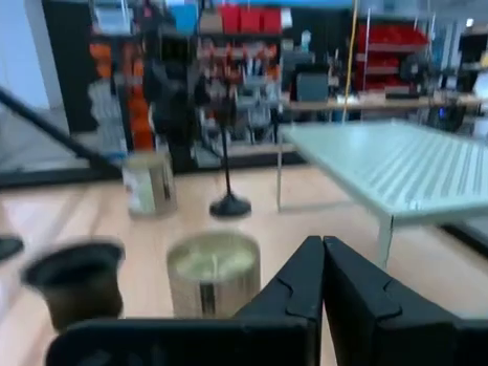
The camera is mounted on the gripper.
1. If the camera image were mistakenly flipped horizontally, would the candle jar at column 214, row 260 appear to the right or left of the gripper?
right
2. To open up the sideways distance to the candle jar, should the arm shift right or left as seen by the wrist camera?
right
